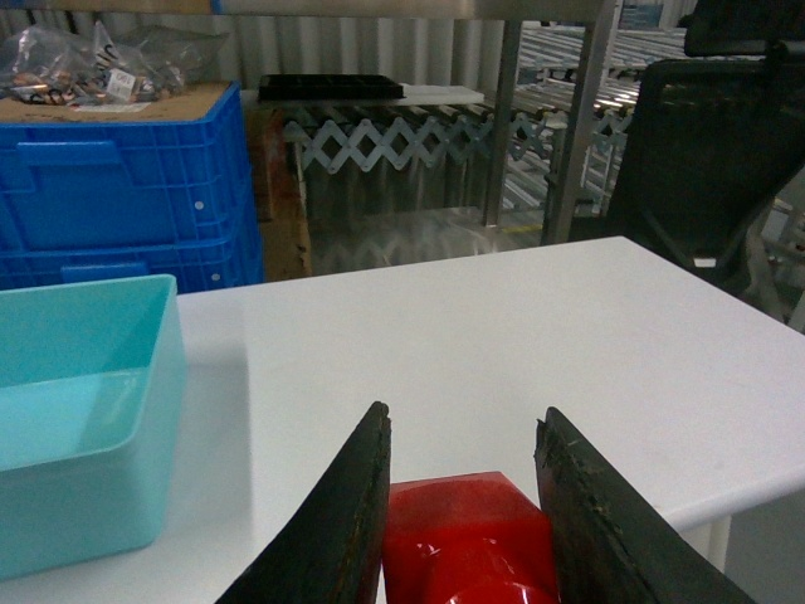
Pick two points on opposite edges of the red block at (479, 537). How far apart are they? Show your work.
True size ≈ 2.8 cm
Opposite edges: (384, 537), (551, 537)
Size in the image = 551 - 384 = 167 px
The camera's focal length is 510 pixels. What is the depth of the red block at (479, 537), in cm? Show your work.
Distance = focal length * true size / size in the image = 510 * 2.8 / 167 = 8.6 cm
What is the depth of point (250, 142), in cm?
103.9
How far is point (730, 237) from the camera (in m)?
1.271
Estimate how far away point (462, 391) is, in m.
0.510
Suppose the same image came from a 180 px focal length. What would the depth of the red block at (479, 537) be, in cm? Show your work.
Distance = focal length * true size / size in the image = 180 * 2.8 / 167 = 3.0 cm
